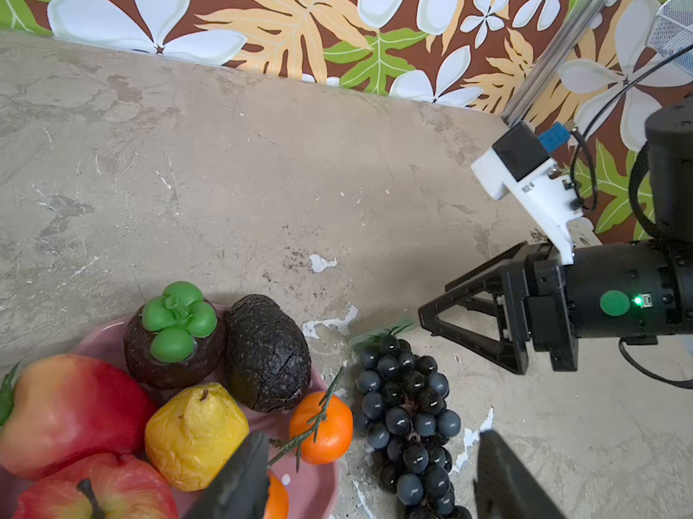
[request] If the green-topped mangosteen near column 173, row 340 were slid straight up to the top edge of the photo, would it still be in the left half?
A) yes
B) no
[reply] A
[request] In a NumPy image array indexed as img[row, col] with row 0 at the top, is the row index of the lemon smaller than that of the green-topped mangosteen?
A) no
B) yes
[reply] A
